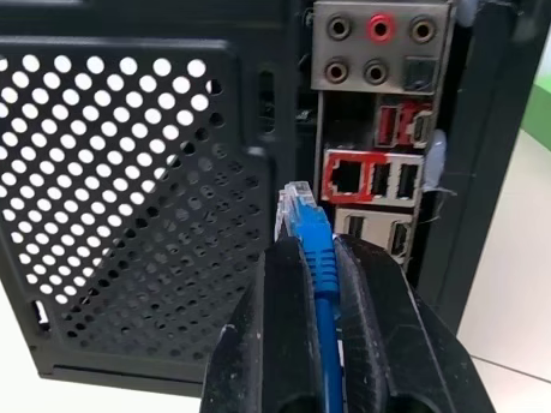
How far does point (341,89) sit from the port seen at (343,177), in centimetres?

The real-world distance between the port seen at (343,177) and point (341,89) is approximately 2.9 cm.

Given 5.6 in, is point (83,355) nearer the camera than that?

nope

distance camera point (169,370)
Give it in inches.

Point (169,370) is at a depth of 8.2 in.

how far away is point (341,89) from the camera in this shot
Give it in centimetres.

The depth of point (341,89) is 12.9 cm.

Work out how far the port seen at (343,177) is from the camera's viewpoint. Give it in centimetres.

From where the picture was taken, the port seen at (343,177) is about 14.7 cm away.

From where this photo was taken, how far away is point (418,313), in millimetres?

From the viewpoint of this photo, point (418,313) is 69 mm away.

